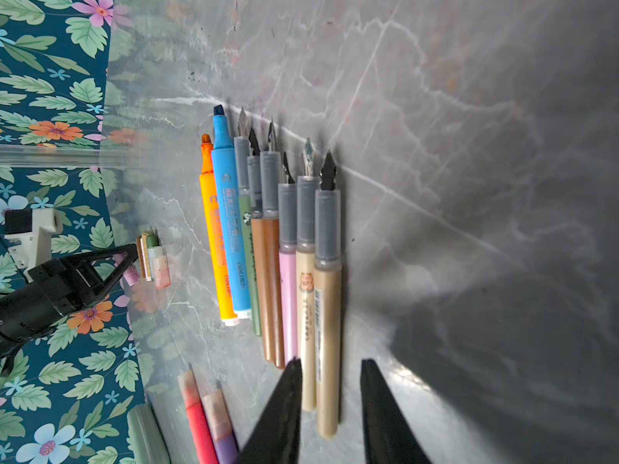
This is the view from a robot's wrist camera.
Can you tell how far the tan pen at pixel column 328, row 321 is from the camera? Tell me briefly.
Looks like 0.112 m.

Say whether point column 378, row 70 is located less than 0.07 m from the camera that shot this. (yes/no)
no

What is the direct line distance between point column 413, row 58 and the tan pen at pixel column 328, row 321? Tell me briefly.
0.096 m or so.

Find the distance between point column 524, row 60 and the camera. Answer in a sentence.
It's about 0.058 m away.

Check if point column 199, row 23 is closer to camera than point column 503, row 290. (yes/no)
no

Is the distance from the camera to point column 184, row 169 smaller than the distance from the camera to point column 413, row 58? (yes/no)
no

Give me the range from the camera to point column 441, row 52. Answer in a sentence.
I'd say 0.071 m.

